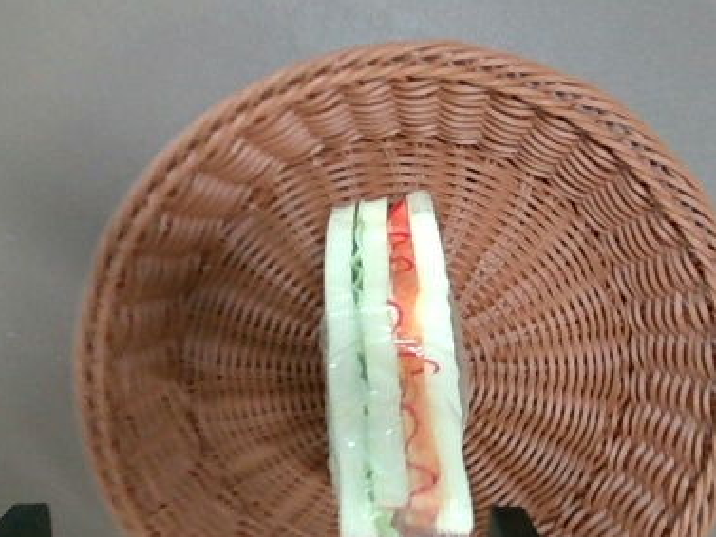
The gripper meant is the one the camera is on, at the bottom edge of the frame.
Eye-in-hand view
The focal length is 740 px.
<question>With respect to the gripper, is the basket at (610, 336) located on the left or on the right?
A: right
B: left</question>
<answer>A</answer>
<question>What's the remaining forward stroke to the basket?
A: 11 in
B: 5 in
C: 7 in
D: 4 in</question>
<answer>C</answer>
